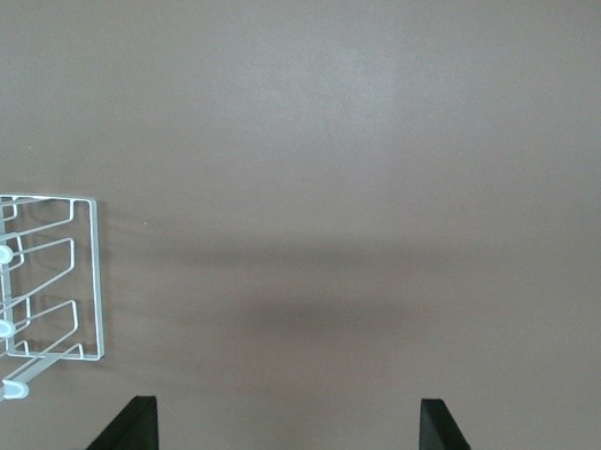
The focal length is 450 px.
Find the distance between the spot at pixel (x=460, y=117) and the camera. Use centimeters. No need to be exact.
55 centimeters.
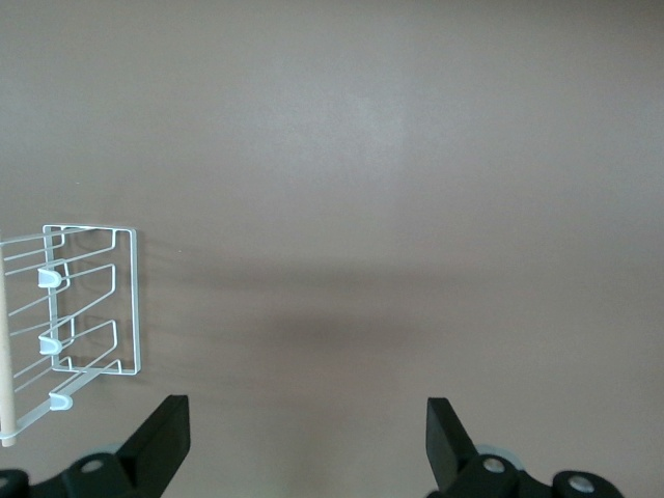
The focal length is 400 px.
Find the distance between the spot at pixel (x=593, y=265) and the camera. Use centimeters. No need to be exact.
58 centimeters.
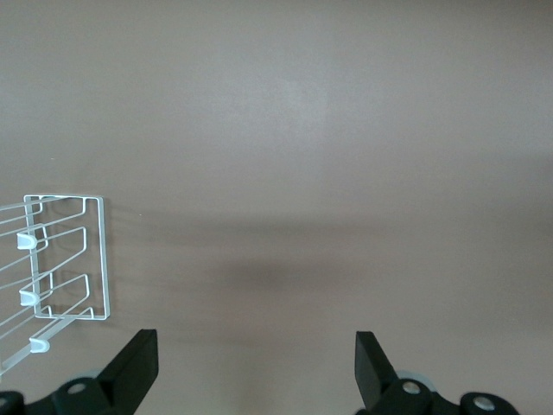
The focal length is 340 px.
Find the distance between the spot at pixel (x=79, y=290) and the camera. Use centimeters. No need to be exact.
62 centimeters.
